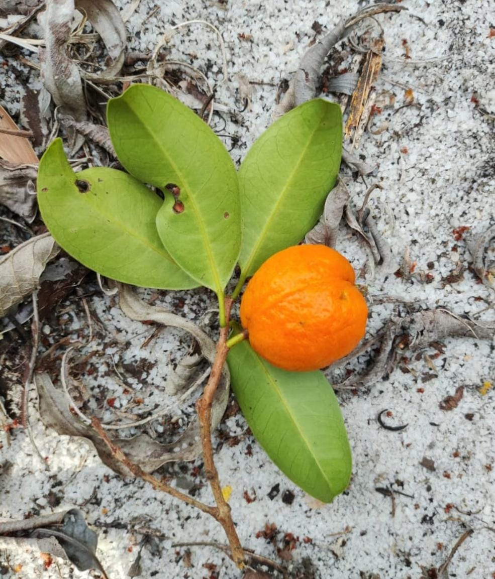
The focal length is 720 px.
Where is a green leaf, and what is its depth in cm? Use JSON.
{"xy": [187, 167], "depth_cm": 22.8}
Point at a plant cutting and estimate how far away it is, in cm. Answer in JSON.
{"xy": [208, 258], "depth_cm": 23.8}
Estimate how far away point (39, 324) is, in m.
0.254
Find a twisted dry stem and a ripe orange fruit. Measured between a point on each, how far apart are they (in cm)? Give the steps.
Twisted dry stem: at (207, 451), depth ≈ 23.0 cm
Ripe orange fruit: at (304, 309), depth ≈ 21.2 cm
Difference across the image ≈ 5.5 cm
Depth difference = 23.0 - 21.2 = 1.8 cm
Distance = √(difference across the image² + depth difference²) = √(5.5² + 1.8²) = 5.8 cm
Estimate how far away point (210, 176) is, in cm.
23.1
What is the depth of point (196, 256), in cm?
23.7
